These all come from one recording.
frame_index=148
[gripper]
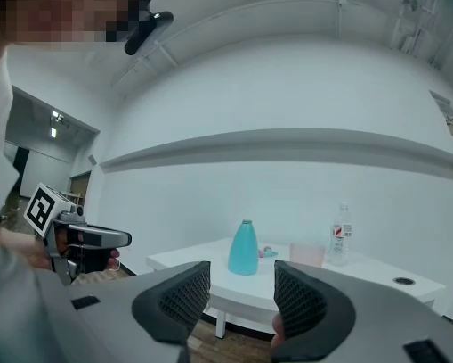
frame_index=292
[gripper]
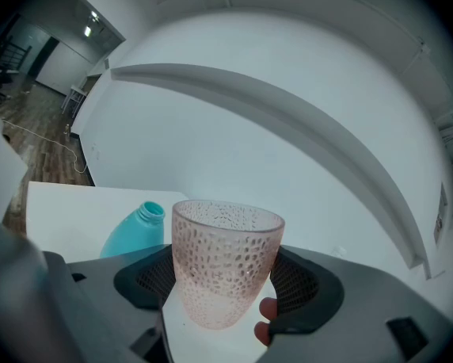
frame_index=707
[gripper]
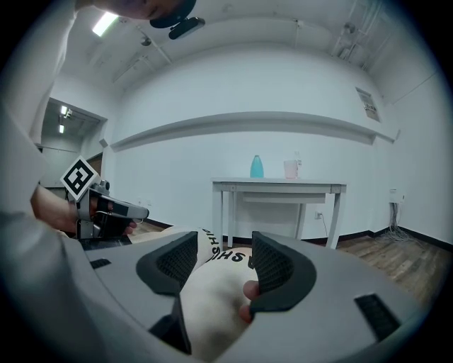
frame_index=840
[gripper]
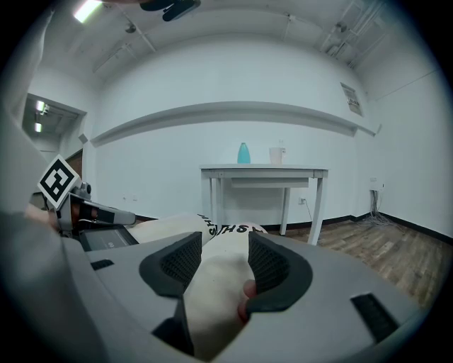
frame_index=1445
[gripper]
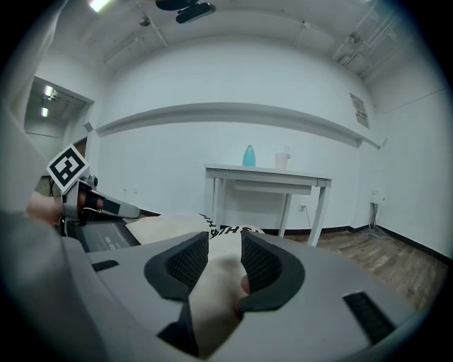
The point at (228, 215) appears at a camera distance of 46.5 inches.
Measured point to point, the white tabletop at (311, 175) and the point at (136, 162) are 79.4 inches apart.
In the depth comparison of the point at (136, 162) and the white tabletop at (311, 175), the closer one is the white tabletop at (311, 175).
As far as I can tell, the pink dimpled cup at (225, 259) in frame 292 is 2.1 inches from the camera.
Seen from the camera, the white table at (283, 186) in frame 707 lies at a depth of 20.0 inches.
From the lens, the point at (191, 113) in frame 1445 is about 46.6 inches away.
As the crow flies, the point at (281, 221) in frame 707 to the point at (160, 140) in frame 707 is 77.7 inches.
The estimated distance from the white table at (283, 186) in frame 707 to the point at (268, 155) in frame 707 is 26.7 inches.
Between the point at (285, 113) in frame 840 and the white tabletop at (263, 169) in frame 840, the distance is 40.4 inches.
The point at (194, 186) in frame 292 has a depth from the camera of 26.3 inches.
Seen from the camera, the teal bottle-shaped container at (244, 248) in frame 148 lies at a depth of 12.2 inches.
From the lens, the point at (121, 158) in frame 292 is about 34.0 inches away.
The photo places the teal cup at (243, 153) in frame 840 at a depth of 24.5 inches.
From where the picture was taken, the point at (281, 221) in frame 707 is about 40.3 inches away.
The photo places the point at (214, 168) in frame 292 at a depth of 25.7 inches.
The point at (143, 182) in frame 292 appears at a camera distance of 30.0 inches.
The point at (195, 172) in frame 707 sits 51.1 inches from the camera.
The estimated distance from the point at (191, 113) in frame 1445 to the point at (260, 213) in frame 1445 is 57.5 inches.
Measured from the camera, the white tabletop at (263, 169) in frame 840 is 21.9 inches away.
